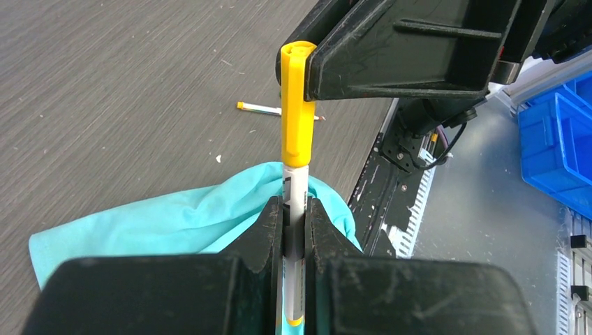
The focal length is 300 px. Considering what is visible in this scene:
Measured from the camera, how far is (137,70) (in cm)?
38.9

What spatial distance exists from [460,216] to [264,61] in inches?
17.00

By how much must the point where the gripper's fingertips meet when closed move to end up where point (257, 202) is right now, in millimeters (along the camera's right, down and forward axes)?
(-45, 24, 227)

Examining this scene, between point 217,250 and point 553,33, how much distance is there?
1.123ft

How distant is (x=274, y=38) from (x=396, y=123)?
257 millimetres

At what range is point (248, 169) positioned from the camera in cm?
37.4

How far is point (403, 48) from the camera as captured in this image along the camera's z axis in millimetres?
103

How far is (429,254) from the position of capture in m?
0.480

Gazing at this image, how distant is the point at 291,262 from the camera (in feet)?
0.401

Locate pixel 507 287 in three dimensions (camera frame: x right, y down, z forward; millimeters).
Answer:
(23, 13, 32)

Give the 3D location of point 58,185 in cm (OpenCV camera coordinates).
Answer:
(-25.0, 1.7, 31.5)

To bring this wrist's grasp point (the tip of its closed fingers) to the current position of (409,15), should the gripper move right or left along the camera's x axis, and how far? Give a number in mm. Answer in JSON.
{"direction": "right", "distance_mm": 39}

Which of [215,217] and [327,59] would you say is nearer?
[327,59]

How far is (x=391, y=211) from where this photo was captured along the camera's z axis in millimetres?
477

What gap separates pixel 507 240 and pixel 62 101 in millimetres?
737

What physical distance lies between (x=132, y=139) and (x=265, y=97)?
19.2 cm

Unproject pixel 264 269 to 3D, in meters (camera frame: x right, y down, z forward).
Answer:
(-0.007, 0.024, 0.071)

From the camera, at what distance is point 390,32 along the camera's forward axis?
96mm

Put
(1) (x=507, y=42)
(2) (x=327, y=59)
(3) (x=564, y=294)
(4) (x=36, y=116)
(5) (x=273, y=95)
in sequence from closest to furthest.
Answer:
1. (2) (x=327, y=59)
2. (1) (x=507, y=42)
3. (4) (x=36, y=116)
4. (5) (x=273, y=95)
5. (3) (x=564, y=294)

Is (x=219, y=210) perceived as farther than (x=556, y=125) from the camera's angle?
No

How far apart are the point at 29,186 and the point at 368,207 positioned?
41.8 cm

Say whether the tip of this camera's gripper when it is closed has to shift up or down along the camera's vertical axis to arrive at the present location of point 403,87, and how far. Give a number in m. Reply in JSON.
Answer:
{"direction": "up", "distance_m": 0.047}

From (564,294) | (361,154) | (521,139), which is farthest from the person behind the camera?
(521,139)

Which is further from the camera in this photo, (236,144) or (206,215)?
(236,144)

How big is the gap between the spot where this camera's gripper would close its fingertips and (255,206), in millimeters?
232

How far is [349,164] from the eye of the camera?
478 millimetres

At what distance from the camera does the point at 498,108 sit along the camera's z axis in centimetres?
70.0
